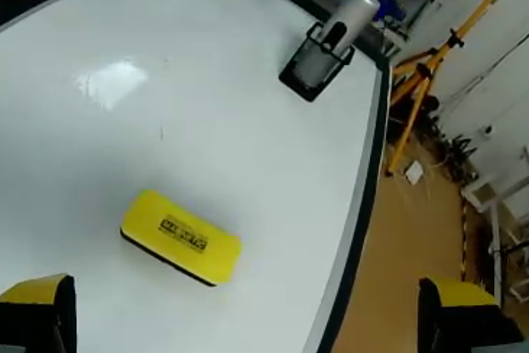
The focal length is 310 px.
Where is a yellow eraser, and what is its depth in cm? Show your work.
Location: (184, 240)
Endpoints: (128, 209), (233, 268)
Apparent size = sqrt((233 - 128)^2 + (268 - 209)^2) = 120 px
Real size: about 10.9 cm
Depth = focal length * real size / apparent size = 310 * 10.9 / 120 = 28.2 cm
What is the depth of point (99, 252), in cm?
24.6
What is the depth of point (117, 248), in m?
0.26
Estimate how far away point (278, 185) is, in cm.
37.3
